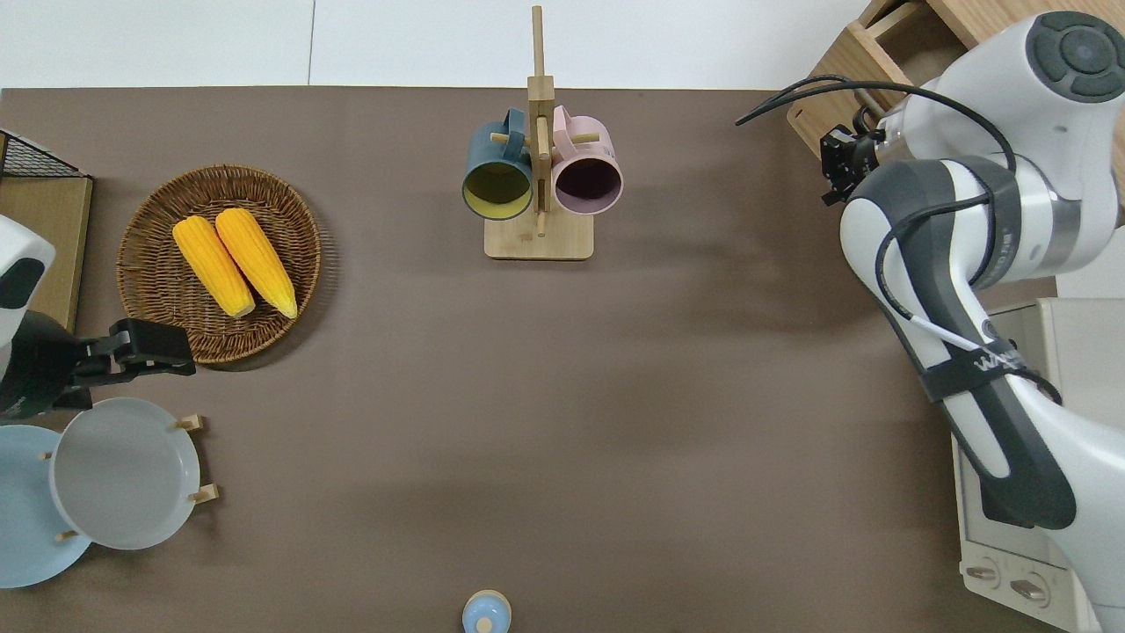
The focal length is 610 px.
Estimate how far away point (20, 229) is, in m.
0.349
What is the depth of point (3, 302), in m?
0.340
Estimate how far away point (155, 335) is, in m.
0.447
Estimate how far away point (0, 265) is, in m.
0.336
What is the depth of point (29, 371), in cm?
37.3
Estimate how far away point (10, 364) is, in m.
0.364
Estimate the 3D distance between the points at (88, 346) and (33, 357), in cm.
4.6
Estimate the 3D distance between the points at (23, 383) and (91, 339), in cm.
5.9
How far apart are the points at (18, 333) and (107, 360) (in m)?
0.067
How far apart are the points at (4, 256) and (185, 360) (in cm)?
15.1
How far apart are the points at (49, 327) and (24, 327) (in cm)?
2.0
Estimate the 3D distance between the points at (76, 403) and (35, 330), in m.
0.153
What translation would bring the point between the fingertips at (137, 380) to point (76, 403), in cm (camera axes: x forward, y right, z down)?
-1.8, -3.7, 1.8
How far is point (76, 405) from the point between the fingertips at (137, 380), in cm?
4.6
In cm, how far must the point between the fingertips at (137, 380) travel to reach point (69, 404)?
4.8
